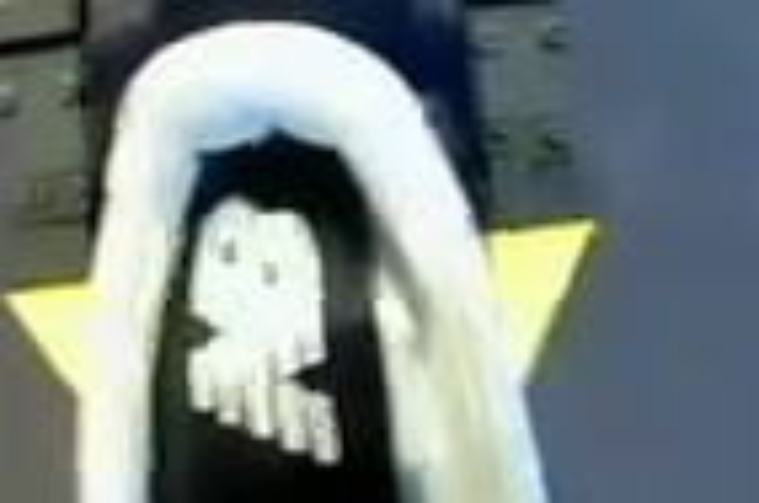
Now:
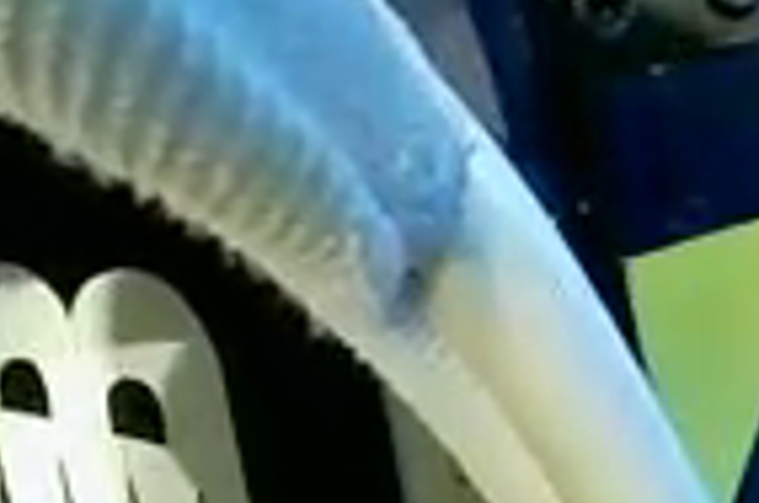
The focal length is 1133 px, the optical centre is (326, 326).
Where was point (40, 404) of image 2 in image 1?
[238, 266]
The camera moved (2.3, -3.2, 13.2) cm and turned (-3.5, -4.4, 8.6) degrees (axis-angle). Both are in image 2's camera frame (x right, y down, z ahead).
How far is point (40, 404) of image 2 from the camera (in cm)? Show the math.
Match in image 1: (238, 266)
Lens distortion: too large to triangulate
Depth by eye ~ 10.0 cm
